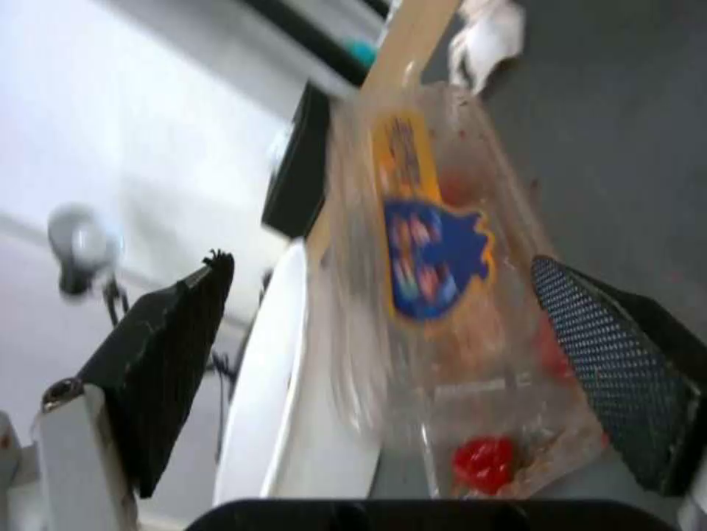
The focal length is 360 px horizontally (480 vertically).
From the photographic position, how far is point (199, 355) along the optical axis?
10.3 cm

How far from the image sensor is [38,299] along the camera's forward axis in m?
0.842

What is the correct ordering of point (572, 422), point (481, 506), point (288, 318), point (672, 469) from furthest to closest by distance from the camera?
point (288, 318)
point (572, 422)
point (672, 469)
point (481, 506)

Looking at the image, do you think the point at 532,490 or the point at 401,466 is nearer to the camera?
the point at 532,490

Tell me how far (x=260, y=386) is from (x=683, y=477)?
405 millimetres

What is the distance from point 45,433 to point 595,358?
4.75 inches

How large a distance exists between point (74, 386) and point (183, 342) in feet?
0.085

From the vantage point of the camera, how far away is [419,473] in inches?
9.61

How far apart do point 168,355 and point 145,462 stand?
1.9 cm

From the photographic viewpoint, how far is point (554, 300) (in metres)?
0.108

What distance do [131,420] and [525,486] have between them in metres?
0.163

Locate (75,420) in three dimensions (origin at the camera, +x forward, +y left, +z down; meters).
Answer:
(0.066, 0.052, 0.022)

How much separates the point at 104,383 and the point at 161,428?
1.7cm

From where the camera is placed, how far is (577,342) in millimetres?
98

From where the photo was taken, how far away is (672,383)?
0.070 meters

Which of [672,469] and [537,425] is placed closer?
[672,469]

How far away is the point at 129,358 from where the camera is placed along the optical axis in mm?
77

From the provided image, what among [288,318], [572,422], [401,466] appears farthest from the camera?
[288,318]

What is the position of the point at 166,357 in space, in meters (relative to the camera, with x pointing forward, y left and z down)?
(0.087, 0.046, 0.017)

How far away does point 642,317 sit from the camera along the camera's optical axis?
0.272ft

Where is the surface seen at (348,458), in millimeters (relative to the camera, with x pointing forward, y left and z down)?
(280, 5, 116)

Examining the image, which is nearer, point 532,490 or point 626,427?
point 626,427

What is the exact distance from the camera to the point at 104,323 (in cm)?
91.2
